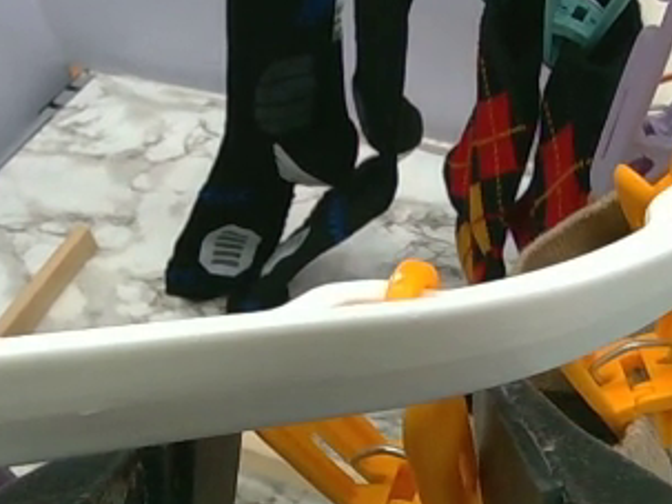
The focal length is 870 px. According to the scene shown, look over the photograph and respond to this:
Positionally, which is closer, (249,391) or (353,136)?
(249,391)

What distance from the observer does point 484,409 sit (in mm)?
129

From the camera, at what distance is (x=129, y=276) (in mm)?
717

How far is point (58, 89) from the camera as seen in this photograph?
3.130ft

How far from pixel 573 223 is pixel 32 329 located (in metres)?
0.55

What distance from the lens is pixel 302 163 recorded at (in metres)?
0.58

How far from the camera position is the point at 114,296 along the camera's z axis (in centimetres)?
70.6

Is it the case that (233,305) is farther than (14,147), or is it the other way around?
(14,147)

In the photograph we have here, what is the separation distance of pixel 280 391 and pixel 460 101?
2.209 feet

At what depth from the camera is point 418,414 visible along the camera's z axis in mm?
116

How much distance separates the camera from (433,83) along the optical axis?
74.0 cm

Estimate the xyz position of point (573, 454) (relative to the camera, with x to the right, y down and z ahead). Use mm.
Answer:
(27, 23, 96)

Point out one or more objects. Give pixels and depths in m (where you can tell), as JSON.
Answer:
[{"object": "orange clip", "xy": [435, 485], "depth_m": 0.127}, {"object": "hanger", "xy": [225, 363]}]

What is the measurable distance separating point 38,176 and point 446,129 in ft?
1.24

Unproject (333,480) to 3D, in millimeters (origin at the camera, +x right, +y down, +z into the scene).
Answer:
(0, 36, 138)

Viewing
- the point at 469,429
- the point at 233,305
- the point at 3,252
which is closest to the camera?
the point at 469,429

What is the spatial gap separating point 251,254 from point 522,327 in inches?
22.30

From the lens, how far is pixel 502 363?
10.3 cm
